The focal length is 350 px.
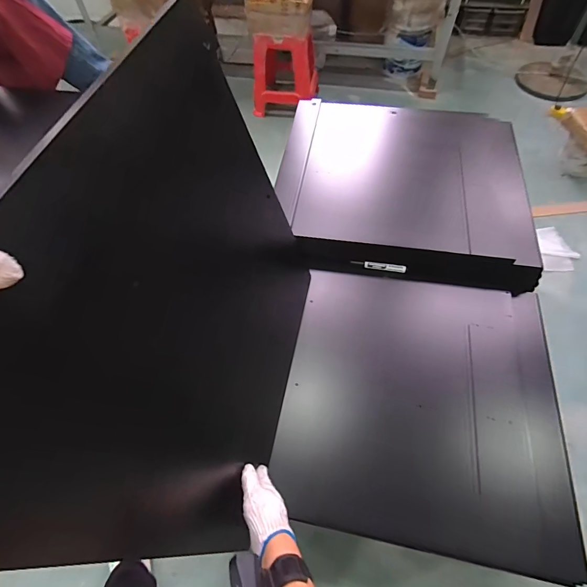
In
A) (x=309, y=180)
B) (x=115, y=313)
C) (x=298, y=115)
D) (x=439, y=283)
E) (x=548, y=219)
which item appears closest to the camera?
(x=115, y=313)

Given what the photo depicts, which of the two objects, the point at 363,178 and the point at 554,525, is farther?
the point at 363,178

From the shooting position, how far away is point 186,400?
2.111ft

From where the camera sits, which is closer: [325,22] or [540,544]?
[540,544]

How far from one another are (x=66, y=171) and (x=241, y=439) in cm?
53.4

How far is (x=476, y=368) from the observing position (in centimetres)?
76.6

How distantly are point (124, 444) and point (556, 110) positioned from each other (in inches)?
113.83

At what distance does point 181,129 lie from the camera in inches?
23.09

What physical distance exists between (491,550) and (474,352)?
370 millimetres

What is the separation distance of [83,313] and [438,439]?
28.91 inches

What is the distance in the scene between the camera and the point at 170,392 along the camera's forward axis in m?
0.63

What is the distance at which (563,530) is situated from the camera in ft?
2.08

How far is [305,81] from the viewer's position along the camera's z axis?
217.6 cm

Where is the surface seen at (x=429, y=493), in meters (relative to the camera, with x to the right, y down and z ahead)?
(0.289, 0.426, 0.750)

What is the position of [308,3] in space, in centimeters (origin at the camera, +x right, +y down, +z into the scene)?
(8.0, -150.4, 183.3)

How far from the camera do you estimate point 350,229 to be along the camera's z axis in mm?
908

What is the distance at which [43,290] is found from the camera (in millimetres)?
477

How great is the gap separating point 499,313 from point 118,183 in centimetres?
85.8

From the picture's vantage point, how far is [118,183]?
536 millimetres

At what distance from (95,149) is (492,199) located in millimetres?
929

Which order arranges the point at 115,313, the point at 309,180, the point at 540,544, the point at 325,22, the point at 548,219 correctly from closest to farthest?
the point at 115,313 → the point at 540,544 → the point at 309,180 → the point at 548,219 → the point at 325,22

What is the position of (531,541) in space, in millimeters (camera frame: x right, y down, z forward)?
(431, 449, 640)

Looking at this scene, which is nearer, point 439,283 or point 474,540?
point 474,540
